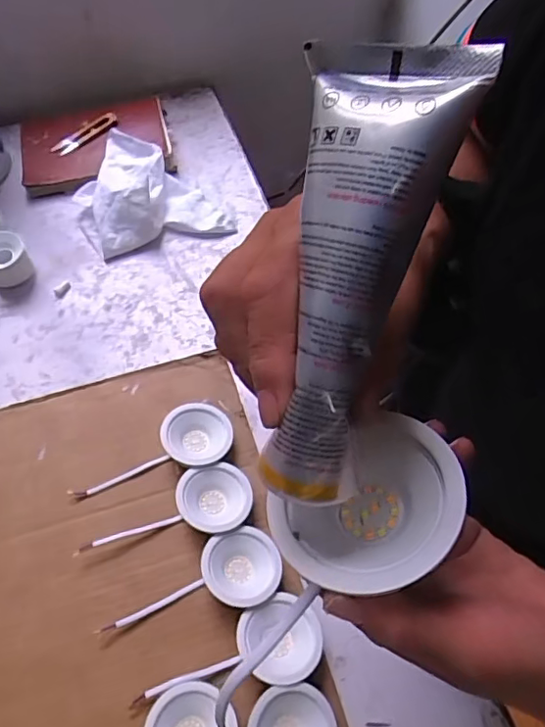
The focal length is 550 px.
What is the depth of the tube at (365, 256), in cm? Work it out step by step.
Edge pixels: (383, 43), (336, 499)
Real size ≈ 13.7 cm
Apparent size = √((383 − 336)² + (499 − 43)²) = 458 px
Distance = focal length × real size ÷ apparent size = 550 × 13.7 ÷ 458 = 16.5 cm
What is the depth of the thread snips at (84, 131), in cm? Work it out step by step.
Edge pixels: (53, 153), (115, 115)
Real size ≈ 10.8 cm
Apparent size = √((115 − 53)² + (153 − 115)²) = 73 px
Distance = focal length × real size ÷ apparent size = 550 × 10.8 ÷ 73 = 81.4 cm
